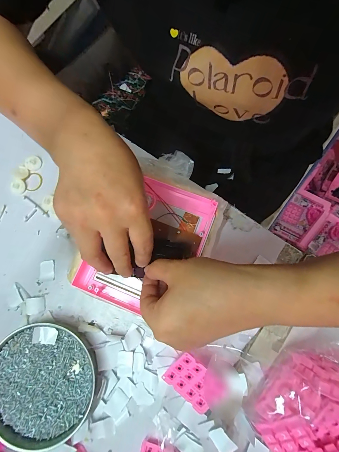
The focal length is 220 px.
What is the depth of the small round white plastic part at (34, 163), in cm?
34.4
